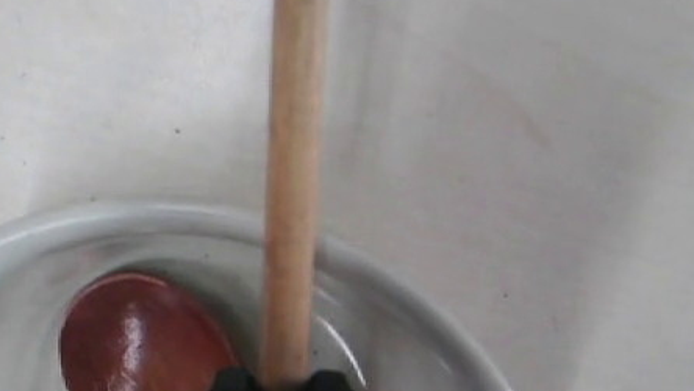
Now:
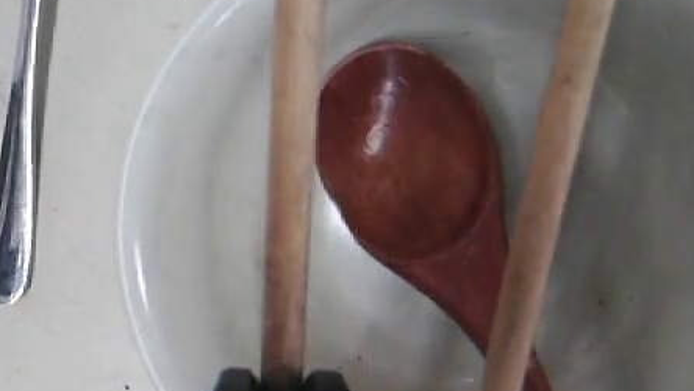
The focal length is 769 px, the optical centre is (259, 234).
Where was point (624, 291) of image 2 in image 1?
out of view
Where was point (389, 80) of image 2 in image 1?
[134, 307]
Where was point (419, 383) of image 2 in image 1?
out of view
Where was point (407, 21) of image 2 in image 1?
[144, 241]
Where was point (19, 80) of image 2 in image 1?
out of view
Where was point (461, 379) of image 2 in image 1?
out of view
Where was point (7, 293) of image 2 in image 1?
out of view
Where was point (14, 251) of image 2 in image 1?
out of view
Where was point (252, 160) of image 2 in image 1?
out of view
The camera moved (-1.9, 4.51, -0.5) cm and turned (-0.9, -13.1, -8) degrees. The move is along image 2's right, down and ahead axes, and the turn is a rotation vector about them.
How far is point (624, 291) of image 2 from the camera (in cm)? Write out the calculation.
In image 1: out of view, so can't triangulate
Estimated depth ≈ 17.1 cm
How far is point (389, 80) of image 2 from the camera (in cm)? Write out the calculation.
In image 1: (134, 307)
Lens distortion: small
Corrected for the turn = (134, 307) rotated by (0.9, 13.1, 8) degrees = (302, 288)
Disparity in y = 288 - 80 = 208 px
Pixels from centre = 288 - 234 = 54 px
Depth = (focal length × move down - pixels from centre × move ahead) / disparity = (769 × 4.51 - 54 × (-0.5)) / 208 = (3468.19 - (-27)) / 208 = 3495.19 / 208 = 16.8 cm
